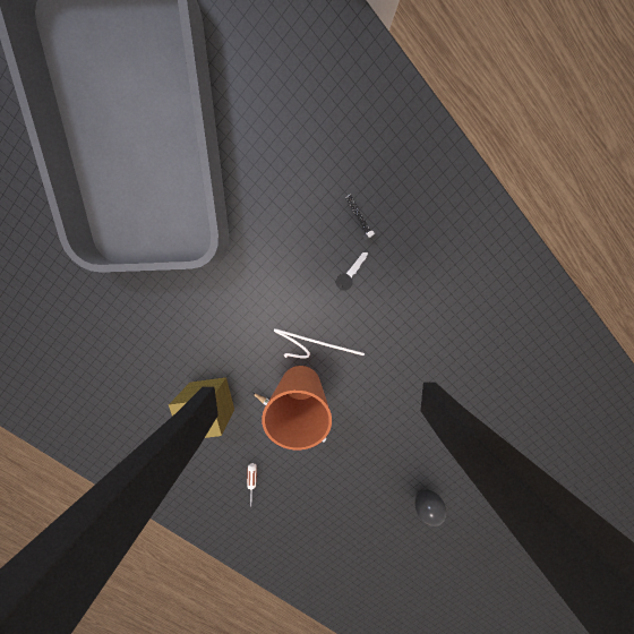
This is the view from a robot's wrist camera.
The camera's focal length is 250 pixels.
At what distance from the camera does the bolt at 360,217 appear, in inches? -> 10.8 inches
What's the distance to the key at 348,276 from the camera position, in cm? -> 29.6 centimeters
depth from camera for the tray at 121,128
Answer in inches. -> 10.0 inches
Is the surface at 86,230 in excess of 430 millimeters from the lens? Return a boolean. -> false
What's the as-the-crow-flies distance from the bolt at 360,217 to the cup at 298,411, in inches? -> 9.7 inches
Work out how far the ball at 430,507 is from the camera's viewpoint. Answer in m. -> 0.353 meters
